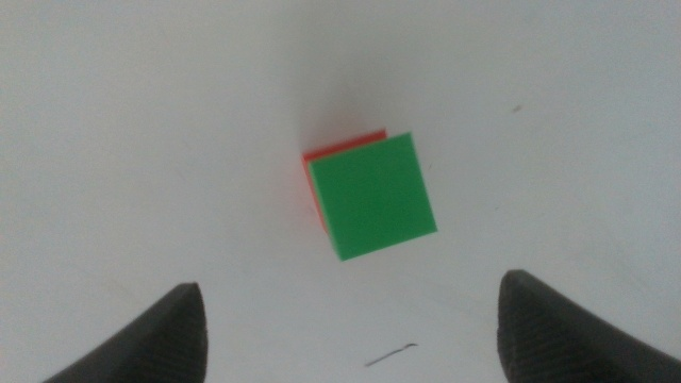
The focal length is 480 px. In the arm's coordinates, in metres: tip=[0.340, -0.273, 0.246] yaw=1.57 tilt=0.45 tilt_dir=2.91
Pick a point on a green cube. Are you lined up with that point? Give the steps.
Green cube: at (374, 196)
Going straight down, the gripper lands at: (317, 254)
Offset right in the image ≈ 0.022 m
Offset up in the image ≈ 0.033 m
Image right, in the arm's axes = (cos(yaw), sin(yaw)) = (cos(1.57), sin(1.57)) = (0.001, 1.000)
Image up, in the arm's axes = (-sin(yaw), cos(yaw)) = (-1.000, 0.001)
Move = offset right × image right + offset up × image up = 0.022 × (0.001, 1.000) + 0.033 × (-1.000, 0.001) = (-0.033, 0.022) m
New position = tip + move = (0.340, -0.273) + (-0.033, 0.022) = (0.307, -0.251) m
Distance to move = √((-0.033)² + 0.022²) = 0.040 m
Lined up (within 0.02 m)? 0.040 ≥ 0.02, so no
